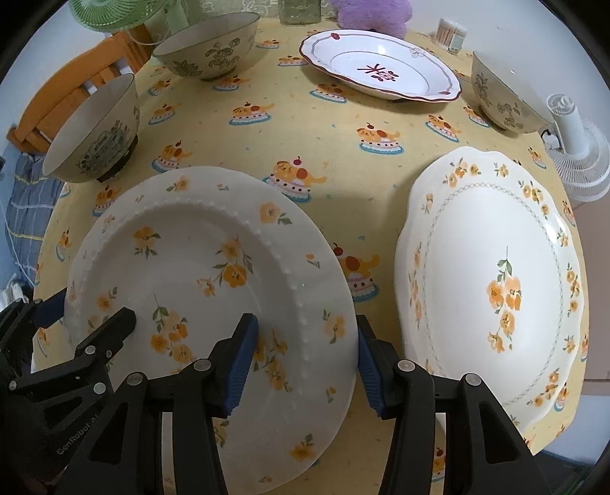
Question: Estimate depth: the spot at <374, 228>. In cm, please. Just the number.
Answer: 14.6

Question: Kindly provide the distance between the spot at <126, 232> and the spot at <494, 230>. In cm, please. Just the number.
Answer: 26.4

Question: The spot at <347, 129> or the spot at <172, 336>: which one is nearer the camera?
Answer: spot at <172, 336>

